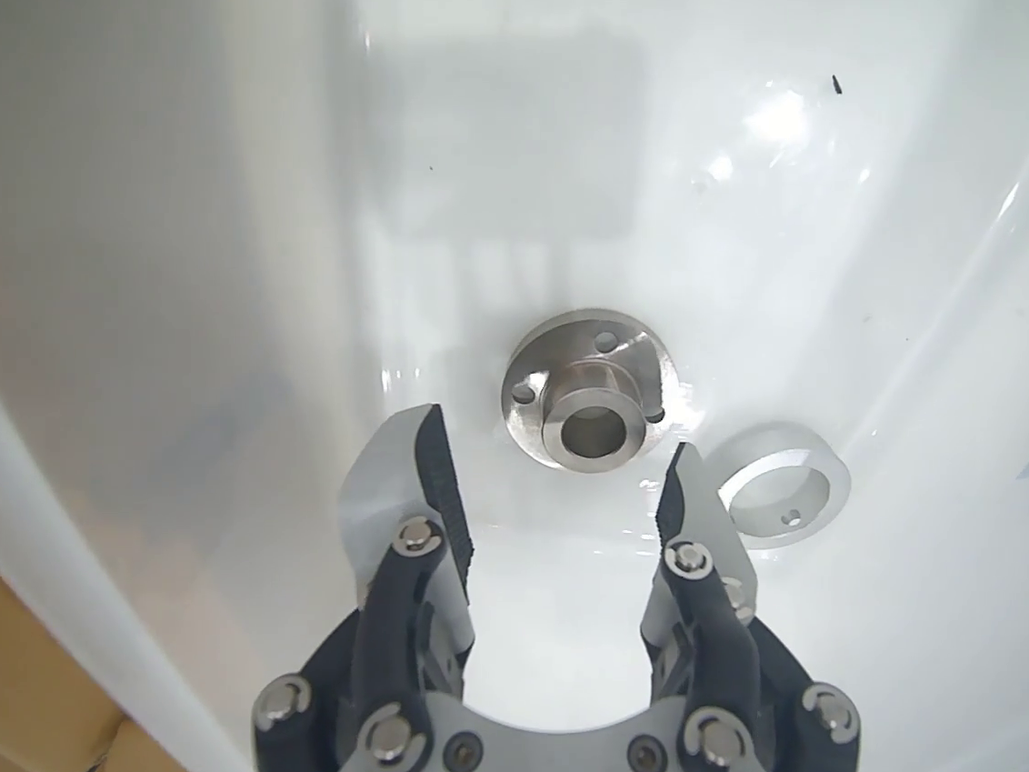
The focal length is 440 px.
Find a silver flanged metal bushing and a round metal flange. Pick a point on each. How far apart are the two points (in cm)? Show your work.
Silver flanged metal bushing: pixel (591, 384), depth ≈ 11.8 cm
Round metal flange: pixel (764, 500), depth ≈ 16.7 cm
Offset in the image plane ≈ 8.1 cm
Depth offset = 16.7 − 11.8 = 4.9 cm
Total distance = √(offset in the image plane² + depth offset²) = √(8.1² + 4.9²) = 9.5 cm
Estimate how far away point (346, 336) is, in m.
0.13
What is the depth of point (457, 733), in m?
0.06
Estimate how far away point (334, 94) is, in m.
0.10
